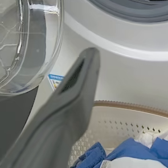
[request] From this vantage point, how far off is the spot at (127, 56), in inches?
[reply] Roughly 23.3 inches from the viewpoint.
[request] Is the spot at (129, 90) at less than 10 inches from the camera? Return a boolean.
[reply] false
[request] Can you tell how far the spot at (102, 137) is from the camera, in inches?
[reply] Maybe 27.0 inches.
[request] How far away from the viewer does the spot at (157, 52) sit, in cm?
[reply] Approximately 56.0 centimeters.
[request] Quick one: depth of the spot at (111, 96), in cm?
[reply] 71.2 centimeters.
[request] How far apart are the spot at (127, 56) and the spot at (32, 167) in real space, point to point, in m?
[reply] Around 0.534 meters, point to point.
